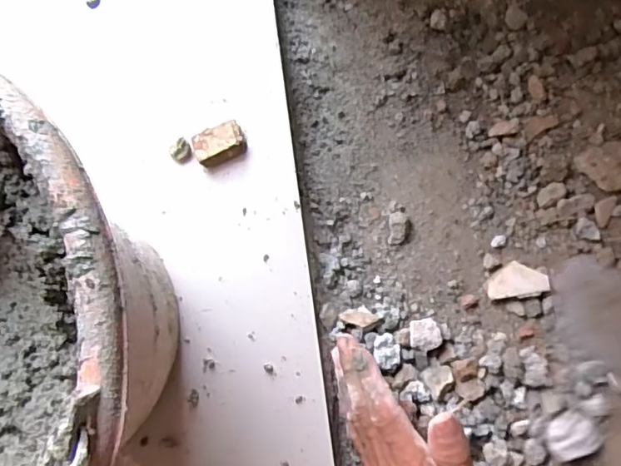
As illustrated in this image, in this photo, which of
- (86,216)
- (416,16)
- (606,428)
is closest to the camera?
(86,216)

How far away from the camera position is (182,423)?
0.402 m

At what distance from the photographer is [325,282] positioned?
1.378 feet

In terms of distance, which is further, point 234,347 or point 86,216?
point 234,347

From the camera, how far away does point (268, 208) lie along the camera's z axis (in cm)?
40.9

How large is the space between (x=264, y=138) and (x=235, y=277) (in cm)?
10.6

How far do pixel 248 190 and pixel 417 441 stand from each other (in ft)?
0.684

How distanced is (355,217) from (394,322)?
8.7 cm

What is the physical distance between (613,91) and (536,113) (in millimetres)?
55

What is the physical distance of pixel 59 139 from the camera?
0.227m

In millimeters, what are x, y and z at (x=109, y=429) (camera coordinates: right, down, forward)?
(-77, 75, 210)

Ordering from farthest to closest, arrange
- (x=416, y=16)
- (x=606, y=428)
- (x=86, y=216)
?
(x=416, y=16) → (x=606, y=428) → (x=86, y=216)

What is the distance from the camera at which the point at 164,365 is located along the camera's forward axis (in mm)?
372

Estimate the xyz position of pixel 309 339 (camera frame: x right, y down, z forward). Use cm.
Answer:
(-0.1, 7.6, 39.5)

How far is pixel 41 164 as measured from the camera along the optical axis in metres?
0.219

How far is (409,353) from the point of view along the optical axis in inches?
16.06

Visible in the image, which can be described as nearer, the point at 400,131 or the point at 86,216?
the point at 86,216

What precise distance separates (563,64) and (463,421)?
282 mm

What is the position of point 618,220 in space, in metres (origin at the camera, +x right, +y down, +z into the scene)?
(0.228, -0.010, 0.409)

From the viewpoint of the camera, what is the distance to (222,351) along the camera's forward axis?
403mm

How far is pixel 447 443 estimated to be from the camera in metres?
0.330

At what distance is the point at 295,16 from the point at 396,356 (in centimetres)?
27.6
